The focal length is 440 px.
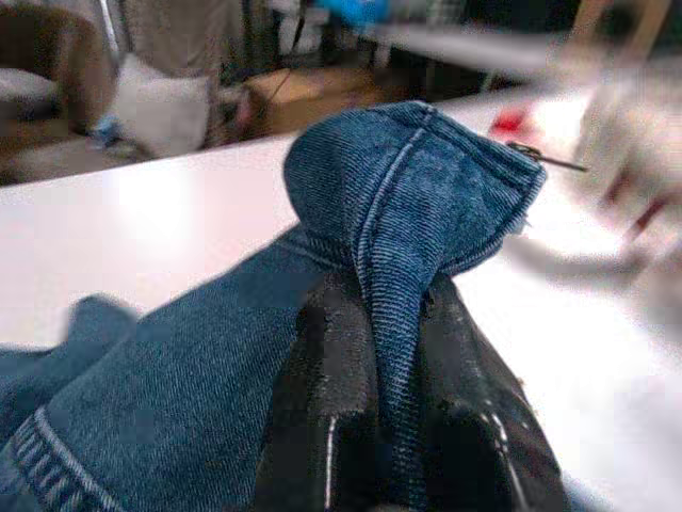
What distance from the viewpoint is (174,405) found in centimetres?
9.9

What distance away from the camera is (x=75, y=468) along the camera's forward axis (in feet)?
0.32

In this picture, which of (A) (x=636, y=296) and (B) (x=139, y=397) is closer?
(B) (x=139, y=397)

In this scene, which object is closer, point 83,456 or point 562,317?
point 83,456

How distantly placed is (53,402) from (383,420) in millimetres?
100

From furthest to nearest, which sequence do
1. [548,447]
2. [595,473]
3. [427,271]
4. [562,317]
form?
[562,317], [595,473], [427,271], [548,447]

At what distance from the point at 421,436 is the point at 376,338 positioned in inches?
0.63

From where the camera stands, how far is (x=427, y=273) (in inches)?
3.29

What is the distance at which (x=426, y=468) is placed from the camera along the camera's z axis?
0.203 ft

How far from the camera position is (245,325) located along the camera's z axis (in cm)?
11.2

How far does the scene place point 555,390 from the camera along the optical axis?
0.880ft

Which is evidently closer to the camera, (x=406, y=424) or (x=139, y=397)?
(x=406, y=424)

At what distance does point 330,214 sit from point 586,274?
33.7 cm

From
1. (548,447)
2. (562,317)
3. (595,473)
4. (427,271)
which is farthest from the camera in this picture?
(562,317)

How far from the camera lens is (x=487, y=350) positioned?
0.07 metres

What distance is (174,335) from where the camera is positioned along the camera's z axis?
11.5 centimetres

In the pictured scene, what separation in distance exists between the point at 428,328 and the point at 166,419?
0.216 ft

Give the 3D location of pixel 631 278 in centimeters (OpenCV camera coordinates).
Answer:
(24.2, 1.8, 36.0)

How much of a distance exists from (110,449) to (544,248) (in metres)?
0.35

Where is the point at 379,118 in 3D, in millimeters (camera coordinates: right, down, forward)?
(10, -37, 115)

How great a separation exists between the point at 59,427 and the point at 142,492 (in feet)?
0.11

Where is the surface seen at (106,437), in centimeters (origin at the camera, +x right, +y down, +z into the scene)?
(-5.5, 4.2, 10.0)

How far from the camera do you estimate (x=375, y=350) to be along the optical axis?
0.07 m
